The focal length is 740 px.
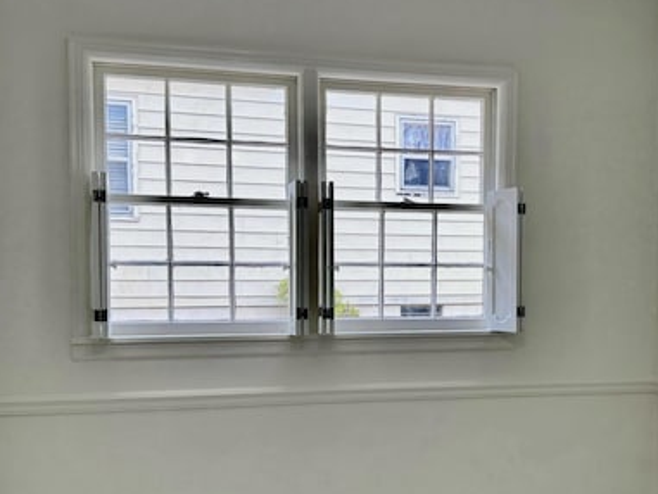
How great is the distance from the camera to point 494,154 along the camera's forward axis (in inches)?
115

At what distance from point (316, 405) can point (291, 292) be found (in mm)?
437

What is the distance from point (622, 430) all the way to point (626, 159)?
44.3 inches

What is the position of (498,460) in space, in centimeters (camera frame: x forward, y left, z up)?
(285, -68, -85)

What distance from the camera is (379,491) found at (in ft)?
9.09

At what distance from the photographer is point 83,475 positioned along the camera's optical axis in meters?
2.62

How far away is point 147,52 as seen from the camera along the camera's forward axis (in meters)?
2.71

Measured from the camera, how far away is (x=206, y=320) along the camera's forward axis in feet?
8.98

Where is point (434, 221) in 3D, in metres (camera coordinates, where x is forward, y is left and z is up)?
(2.90, -0.42, 0.10)

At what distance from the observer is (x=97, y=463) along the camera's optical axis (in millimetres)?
2635

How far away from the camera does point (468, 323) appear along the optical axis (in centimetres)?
289

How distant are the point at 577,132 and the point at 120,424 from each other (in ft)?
6.83

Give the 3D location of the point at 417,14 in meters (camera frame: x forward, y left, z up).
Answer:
(2.88, -0.34, 0.88)

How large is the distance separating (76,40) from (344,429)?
5.45 feet

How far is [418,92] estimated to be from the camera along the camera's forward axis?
2.91 metres

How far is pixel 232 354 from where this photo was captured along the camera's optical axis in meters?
2.71

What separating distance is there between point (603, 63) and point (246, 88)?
56.6 inches

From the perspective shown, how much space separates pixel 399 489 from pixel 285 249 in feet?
3.36
